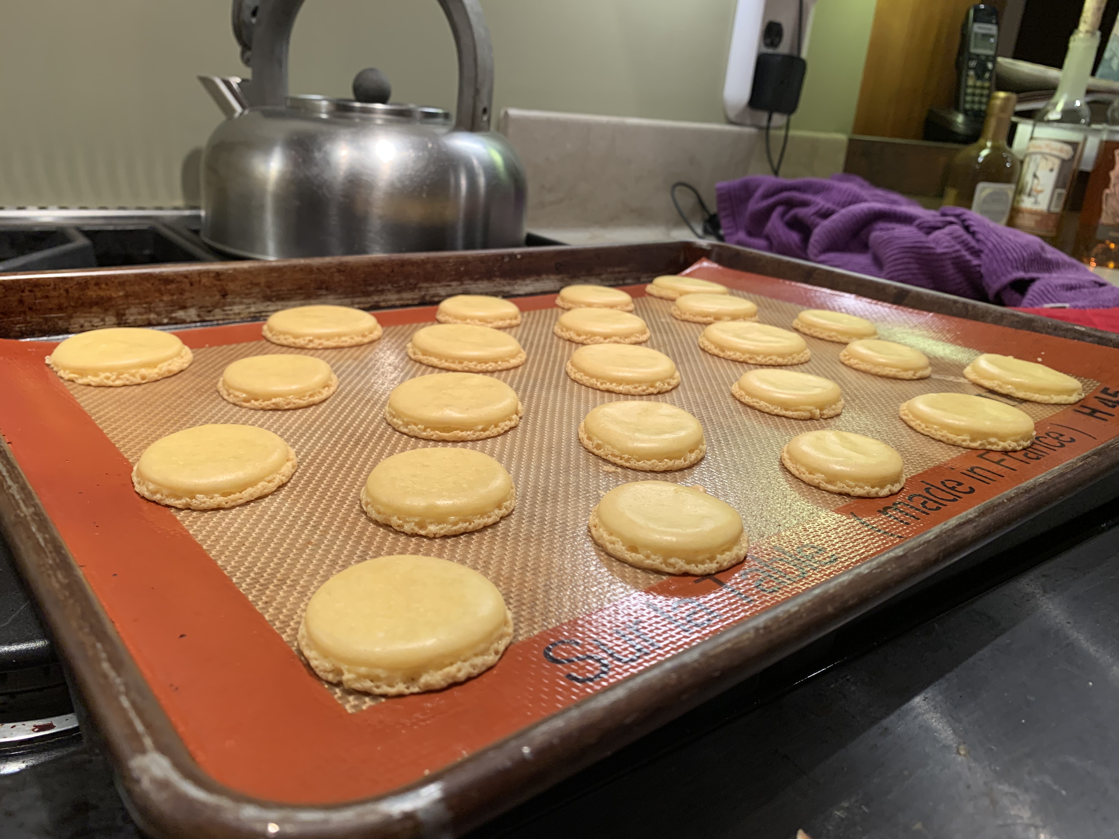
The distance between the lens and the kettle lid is 72.2 cm.
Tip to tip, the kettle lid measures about 11.5 cm.
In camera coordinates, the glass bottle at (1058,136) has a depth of 92.3 cm.
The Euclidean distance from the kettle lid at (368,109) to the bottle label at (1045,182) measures 61.1 cm.
